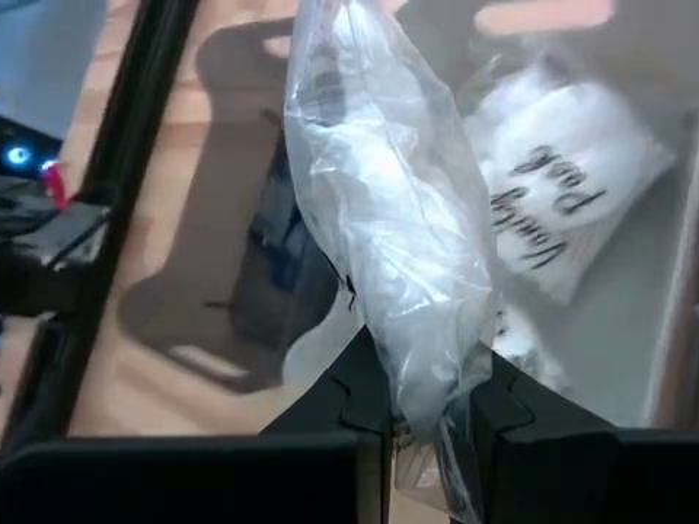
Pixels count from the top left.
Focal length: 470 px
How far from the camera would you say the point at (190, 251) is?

40.6 cm

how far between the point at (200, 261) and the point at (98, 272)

13.4 cm

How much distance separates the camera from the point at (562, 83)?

19.3 cm

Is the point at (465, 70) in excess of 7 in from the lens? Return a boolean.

true

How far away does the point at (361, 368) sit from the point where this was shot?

7.7 cm

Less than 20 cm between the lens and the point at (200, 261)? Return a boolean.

false

